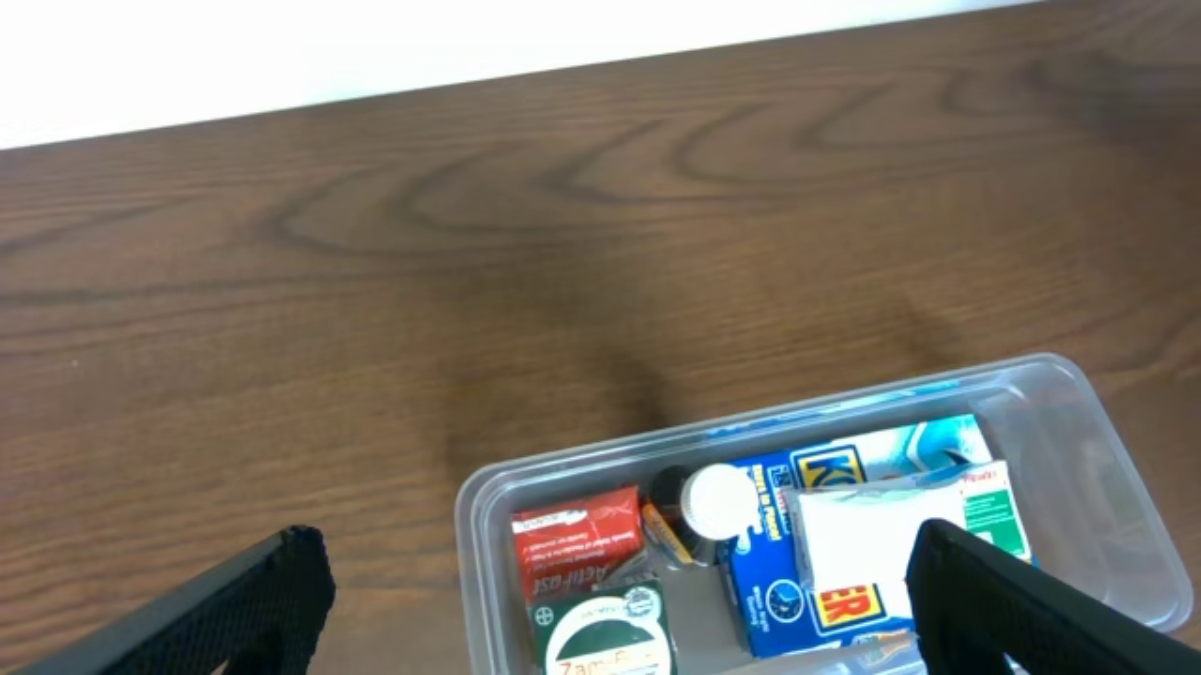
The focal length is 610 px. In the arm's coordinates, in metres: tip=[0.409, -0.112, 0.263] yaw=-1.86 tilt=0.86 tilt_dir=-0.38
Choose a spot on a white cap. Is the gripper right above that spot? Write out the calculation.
White cap: pixel (719, 495)
Spot straight below the gripper: (556, 583)
Offset right in the image ≈ 0.064 m
Offset up in the image ≈ 0.033 m
Image right, in the arm's axes = (cos(yaw), sin(yaw)) = (cos(-1.86), sin(-1.86)) = (-0.285, -0.958)
Image up, in the arm's axes = (-sin(yaw), cos(yaw)) = (0.958, -0.285)
Move = offset right × image right + offset up × image up = 0.064 × (-0.285, -0.958) + 0.033 × (0.958, -0.285) = (0.013, -0.071) m
New position = tip + move = (0.409, -0.112) + (0.013, -0.071) = (0.422, -0.183) m
Distance to move = √(0.013² + (-0.071)²) = 0.072 m
Lined up (within 0.02 m)? 0.072 ≥ 0.02, so no
